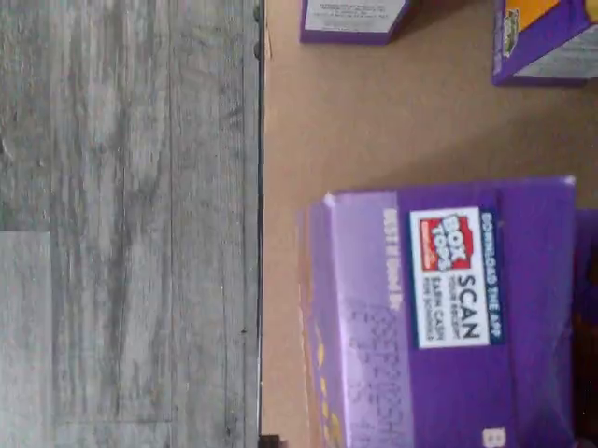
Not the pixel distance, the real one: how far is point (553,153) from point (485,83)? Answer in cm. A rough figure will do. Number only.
5
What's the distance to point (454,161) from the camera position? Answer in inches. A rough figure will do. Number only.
12
